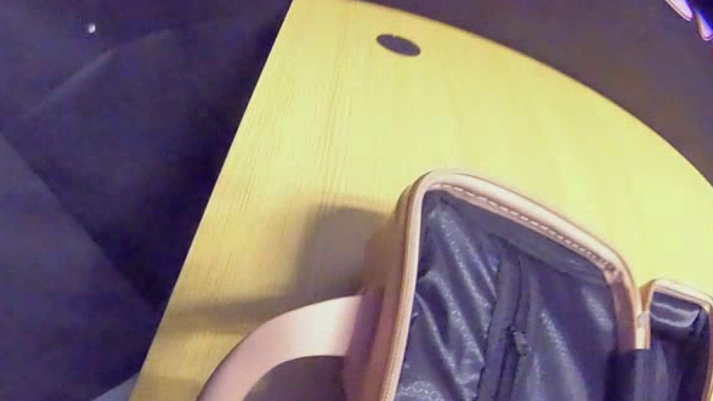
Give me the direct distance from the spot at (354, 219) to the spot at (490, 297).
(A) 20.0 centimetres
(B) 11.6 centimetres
B
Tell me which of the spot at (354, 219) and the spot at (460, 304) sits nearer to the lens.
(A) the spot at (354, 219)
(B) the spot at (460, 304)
B
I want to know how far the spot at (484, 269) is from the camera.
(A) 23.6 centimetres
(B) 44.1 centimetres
A
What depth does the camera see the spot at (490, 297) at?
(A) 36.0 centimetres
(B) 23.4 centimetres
B
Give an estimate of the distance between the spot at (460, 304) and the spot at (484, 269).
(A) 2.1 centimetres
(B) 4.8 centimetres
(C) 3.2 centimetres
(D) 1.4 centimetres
C
